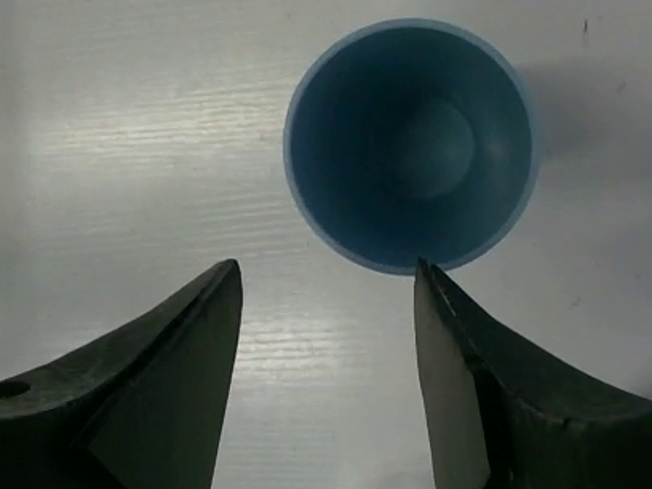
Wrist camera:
pixel column 171, row 146 depth value: 31.2 cm.
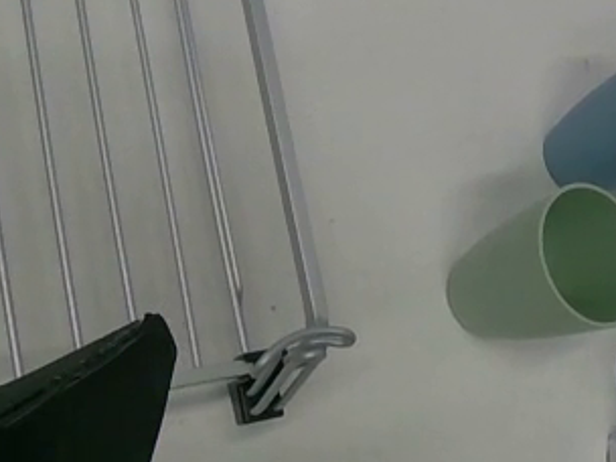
pixel column 211, row 434 depth value: 40.0 cm.
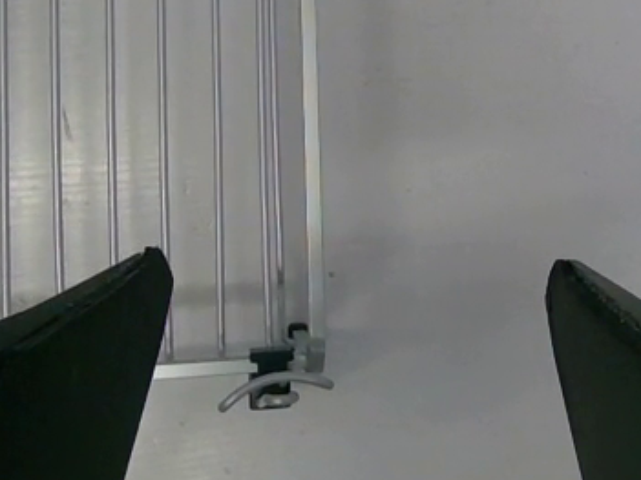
pixel column 340, row 283 depth value: 40.3 cm.
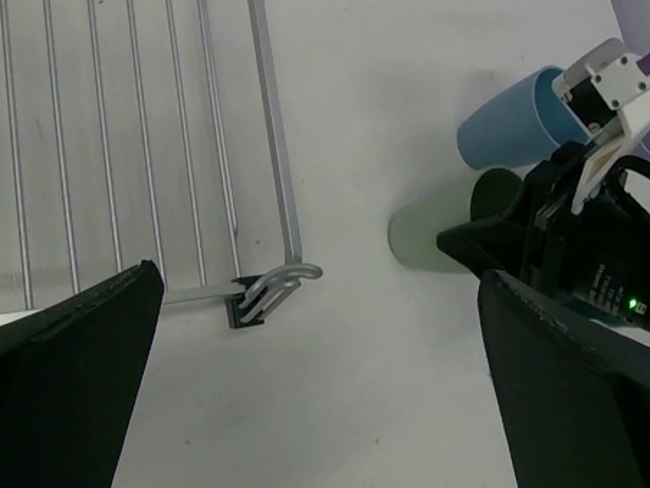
pixel column 256, row 285 depth value: 29.8 cm.
